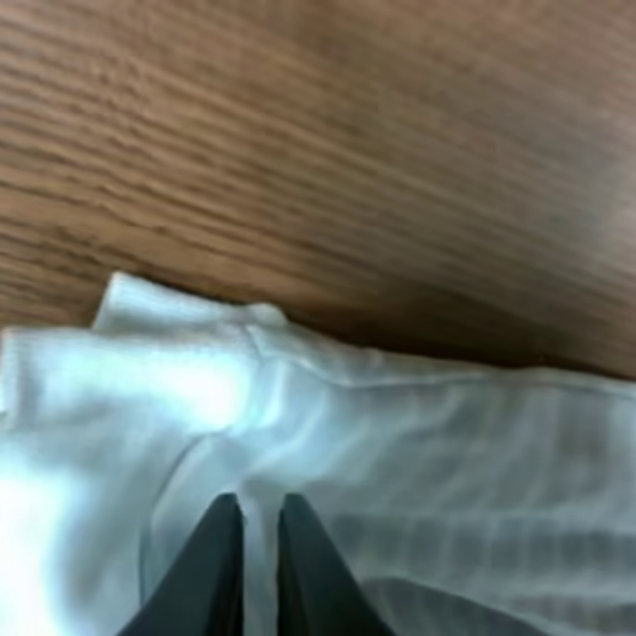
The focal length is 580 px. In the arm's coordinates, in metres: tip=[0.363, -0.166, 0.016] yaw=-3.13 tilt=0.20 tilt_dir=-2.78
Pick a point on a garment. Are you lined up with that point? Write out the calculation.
Garment: pixel (596, 504)
Where the gripper would land: (241, 446)
Offset right in the picture ≈ 0.089 m
Offset up in the picture ≈ -0.028 m
Picture right, in the arm's axes = (cos(yaw), sin(yaw)) = (cos(-3.13), sin(-3.13)) = (-1.000, -0.012)
Picture up, in the arm's axes = (-sin(yaw), cos(yaw)) = (0.012, -1.000)
Move = offset right * picture right + offset up * picture up = 0.089 * (-1.000, -0.012) + (-0.028) * (0.012, -1.000) = (-0.089, 0.027) m
Goal = tip + move = (0.363, -0.166) + (-0.089, 0.027) = (0.274, -0.139) m
Distance to move = sqrt((-0.089)^2 + 0.027^2) = 0.093 m
Lined up (within 0.02 m)? 0.093 >= 0.02, so no
